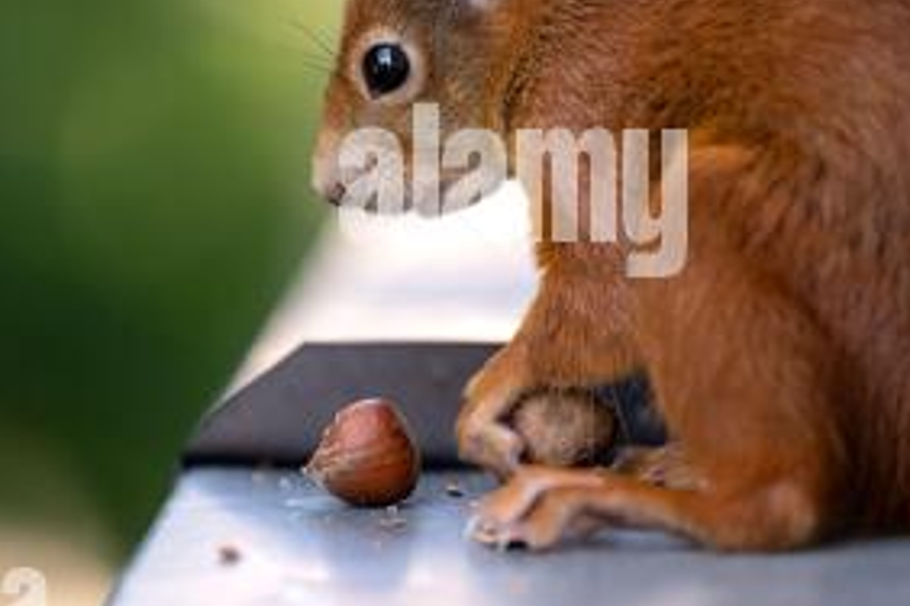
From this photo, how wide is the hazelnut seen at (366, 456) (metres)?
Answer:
0.017 m
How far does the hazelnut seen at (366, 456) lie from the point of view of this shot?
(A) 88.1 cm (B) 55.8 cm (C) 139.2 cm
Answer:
(B) 55.8 cm
